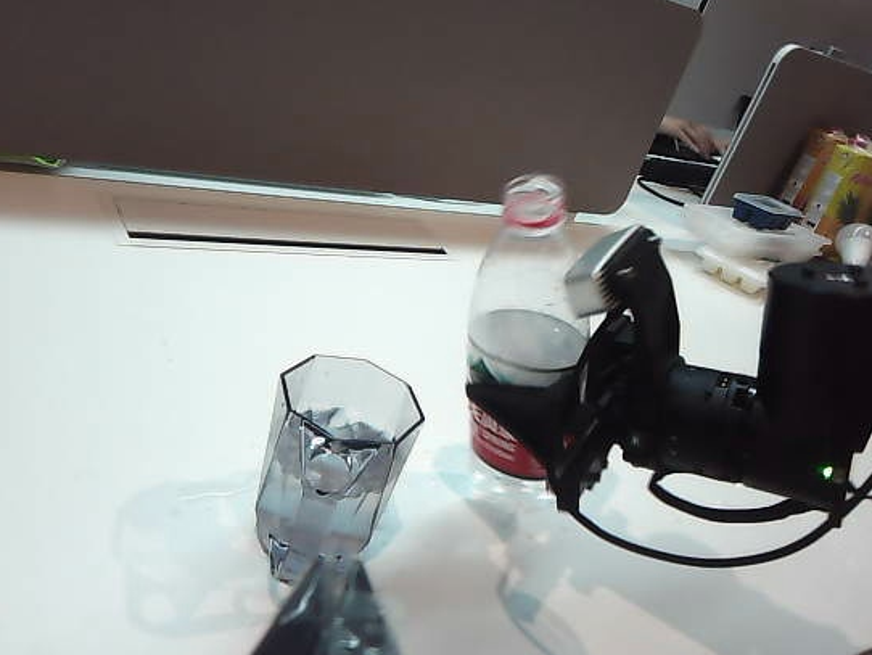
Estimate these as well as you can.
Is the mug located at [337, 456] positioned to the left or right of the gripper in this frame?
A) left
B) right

A) left

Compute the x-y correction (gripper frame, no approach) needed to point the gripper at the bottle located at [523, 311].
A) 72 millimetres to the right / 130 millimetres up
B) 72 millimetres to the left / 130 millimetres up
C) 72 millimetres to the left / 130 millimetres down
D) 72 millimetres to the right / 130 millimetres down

D) 72 millimetres to the right / 130 millimetres down

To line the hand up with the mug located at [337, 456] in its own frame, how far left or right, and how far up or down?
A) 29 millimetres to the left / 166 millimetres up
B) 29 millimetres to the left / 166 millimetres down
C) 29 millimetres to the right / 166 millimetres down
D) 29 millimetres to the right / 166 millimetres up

B) 29 millimetres to the left / 166 millimetres down

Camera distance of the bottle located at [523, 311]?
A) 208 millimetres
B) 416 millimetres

B) 416 millimetres

